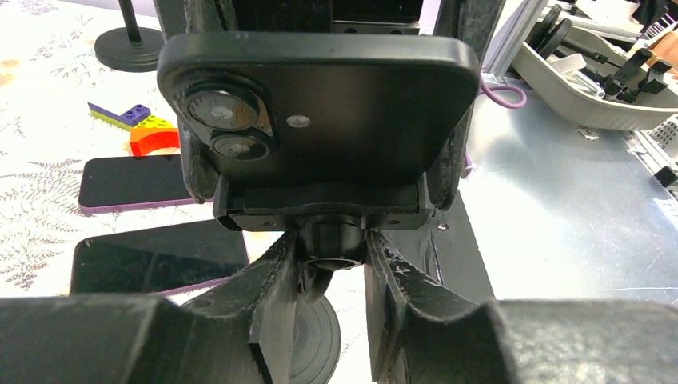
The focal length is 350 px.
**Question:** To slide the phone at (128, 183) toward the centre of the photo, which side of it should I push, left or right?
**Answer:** left

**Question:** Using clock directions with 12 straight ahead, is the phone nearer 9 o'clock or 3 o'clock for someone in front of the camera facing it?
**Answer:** 3 o'clock

